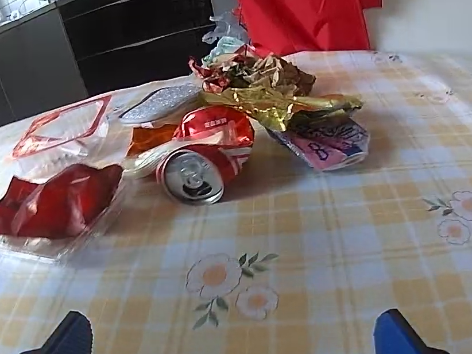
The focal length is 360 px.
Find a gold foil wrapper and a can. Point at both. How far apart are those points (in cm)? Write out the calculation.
Gold foil wrapper: at (273, 108), depth: about 31.0 cm
Can: at (197, 173), depth: about 28.9 cm
Difference in the image plane: about 9.1 cm
Depth difference = 31.0 - 28.9 = 2.1 cm
Distance = sqrt(difference in the image plane^2 + depth difference^2) = sqrt(9.1^2 + 2.1^2) = 9.3 cm
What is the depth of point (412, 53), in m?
0.55
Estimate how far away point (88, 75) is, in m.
2.00
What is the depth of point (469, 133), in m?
0.33
